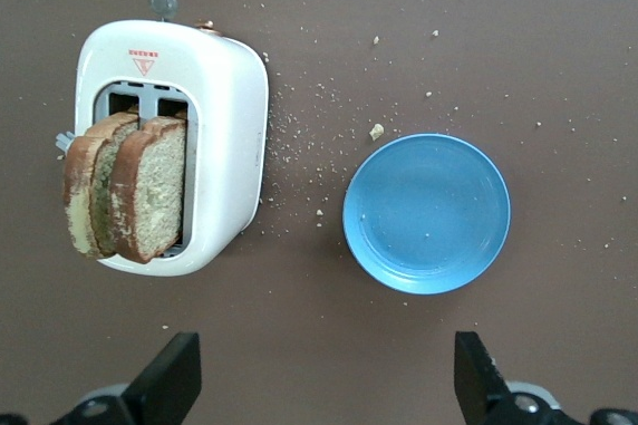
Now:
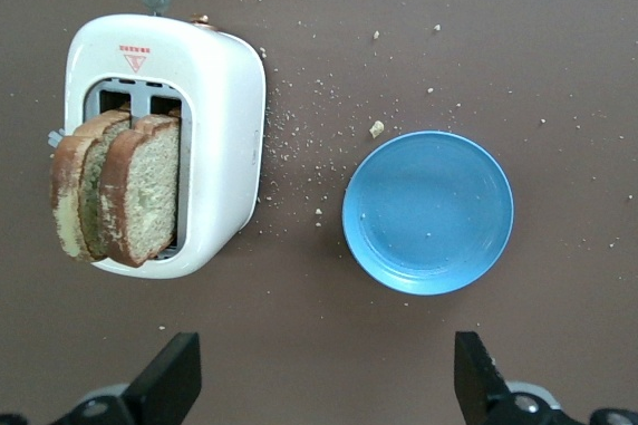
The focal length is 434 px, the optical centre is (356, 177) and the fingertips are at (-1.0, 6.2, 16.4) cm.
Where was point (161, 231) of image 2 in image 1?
[168, 230]
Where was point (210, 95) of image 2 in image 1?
[215, 98]
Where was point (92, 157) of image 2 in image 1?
[102, 157]
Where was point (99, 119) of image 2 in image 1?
[109, 121]
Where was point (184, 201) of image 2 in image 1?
[190, 200]
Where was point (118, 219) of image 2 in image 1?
[128, 216]
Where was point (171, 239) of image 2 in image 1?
[177, 237]
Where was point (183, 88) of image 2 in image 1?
[189, 91]
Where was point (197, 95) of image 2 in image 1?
[203, 98]
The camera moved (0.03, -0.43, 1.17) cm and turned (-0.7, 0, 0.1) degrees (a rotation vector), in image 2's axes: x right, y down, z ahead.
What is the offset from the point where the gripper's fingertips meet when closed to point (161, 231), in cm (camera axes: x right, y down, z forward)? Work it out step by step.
In image 1: (168, 230)
Lens distortion: small
Without the rotation = (168, 230) rotated by (0.7, 0, -0.1) degrees = (168, 225)
Shift in x = 168 - 161 = 7 px, too small to triangulate
Estimated depth: about 34.7 cm
Right of the camera = (x - centre x) * depth / focal length = (161 - 356) * 34.7 / 434 = -15.6 cm
Down from the camera = (y - centre y) * depth / focal length = (231 - 177) * 34.7 / 434 = 4.3 cm
Offset = (right, down, depth) - fingertips = (-15.6, 4.3, 34.7) - (-1.0, 6.2, 16.4) = (-14.6, -1.9, 18.3) cm
If I closed now, would that point be between the fingertips? no
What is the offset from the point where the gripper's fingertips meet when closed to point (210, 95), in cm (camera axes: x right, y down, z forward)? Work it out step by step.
In image 1: (215, 98)
Lens distortion: small
Without the rotation = (215, 98) rotated by (0.7, 0, -0.1) degrees = (215, 93)
Shift in x = 215 - 210 = 5 px, too small to triangulate
Estimated depth: about 34.4 cm
Right of the camera = (x - centre x) * depth / focal length = (210 - 356) * 34.4 / 434 = -11.6 cm
Down from the camera = (y - centre y) * depth / focal length = (95 - 177) * 34.4 / 434 = -6.5 cm
Offset = (right, down, depth) - fingertips = (-11.6, -6.5, 34.4) - (-1.0, 6.2, 16.4) = (-10.6, -12.7, 18.0) cm
If I closed now, would that point be between the fingertips? no
